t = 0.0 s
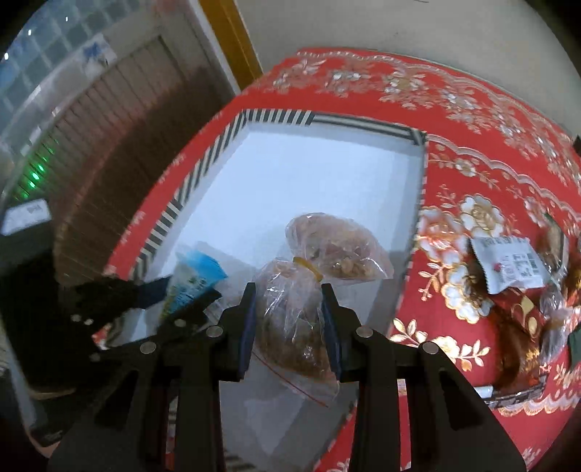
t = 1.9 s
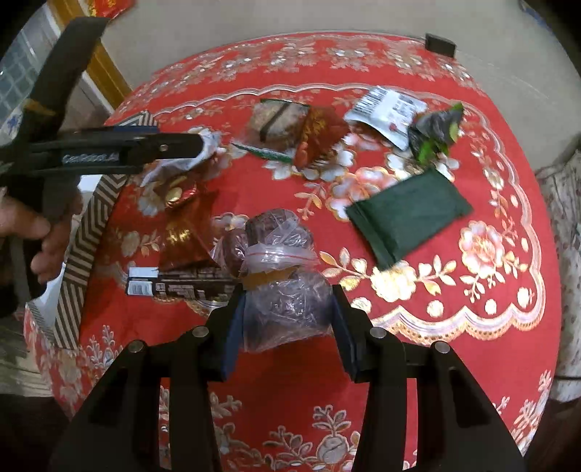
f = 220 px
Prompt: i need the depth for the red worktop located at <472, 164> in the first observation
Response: It's about 7.2 in away.

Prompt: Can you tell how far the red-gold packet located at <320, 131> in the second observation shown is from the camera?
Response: Somewhere near 5.7 in.

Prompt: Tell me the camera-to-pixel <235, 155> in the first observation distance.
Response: It's about 10.4 in away.

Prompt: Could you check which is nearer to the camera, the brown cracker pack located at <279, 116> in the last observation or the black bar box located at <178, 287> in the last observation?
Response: Closer: the black bar box

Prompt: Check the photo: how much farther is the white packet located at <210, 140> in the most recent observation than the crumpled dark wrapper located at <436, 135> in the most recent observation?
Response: About 2.1 in further away.

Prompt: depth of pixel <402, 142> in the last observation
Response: About 6.5 in.

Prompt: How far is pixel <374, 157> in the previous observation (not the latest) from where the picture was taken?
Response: Pixel <374, 157> in the previous observation (not the latest) sits about 8.4 in away.

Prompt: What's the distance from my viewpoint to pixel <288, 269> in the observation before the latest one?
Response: Estimated at 4.5 in.

